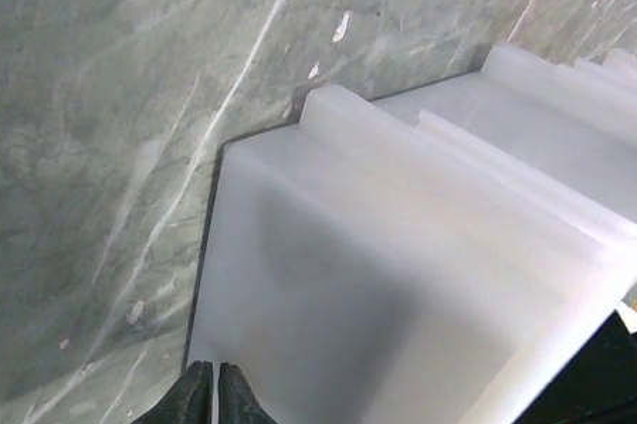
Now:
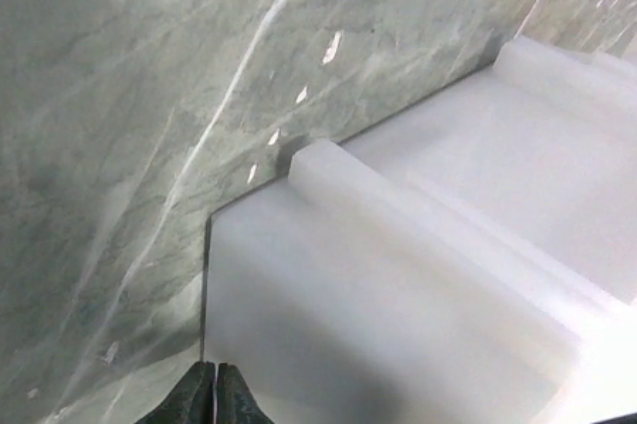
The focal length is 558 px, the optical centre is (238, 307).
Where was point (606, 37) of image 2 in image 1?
[603, 38]
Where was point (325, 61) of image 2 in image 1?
[335, 39]
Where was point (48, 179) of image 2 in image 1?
[89, 129]
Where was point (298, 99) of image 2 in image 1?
[310, 75]
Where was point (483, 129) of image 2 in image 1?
[482, 111]
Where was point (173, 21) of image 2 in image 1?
out of view
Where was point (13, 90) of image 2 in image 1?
[64, 41]
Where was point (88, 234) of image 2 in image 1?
[121, 187]
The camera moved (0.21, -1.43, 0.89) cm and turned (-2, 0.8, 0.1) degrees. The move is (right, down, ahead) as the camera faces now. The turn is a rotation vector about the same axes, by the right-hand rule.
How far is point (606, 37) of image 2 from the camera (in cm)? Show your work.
Match in image 1: (603, 38)
Lens distortion: small
Without the rotation = (603, 38) rotated by (2, -0.8, -0.1) degrees = (598, 16)
Parallax in y = 16 - 37 = -21 px
Pixels from centre = 16 - 307 = -291 px
Depth = (focal length × move down - pixels from centre × move ahead) / parallax = (558 × (-1.43) - (-291) × 0.89) / (-21) = (-797.94 - (-258.99)) / (-21) = -538.95 / (-21) = 25.7 cm
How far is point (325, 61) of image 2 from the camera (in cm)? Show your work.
Match in image 1: (335, 39)
Lens distortion: small
Without the rotation = (335, 39) rotated by (2, -0.8, -0.1) degrees = (328, 15)
Parallax in y = 15 - 61 = -46 px
Pixels from centre = 15 - 307 = -292 px
Depth = (focal length × move down - pixels from centre × move ahead) / parallax = (558 × (-1.43) - (-292) × 0.89) / (-46) = (-797.94 - (-259.88)) / (-46) = -538.06 / (-46) = 11.7 cm
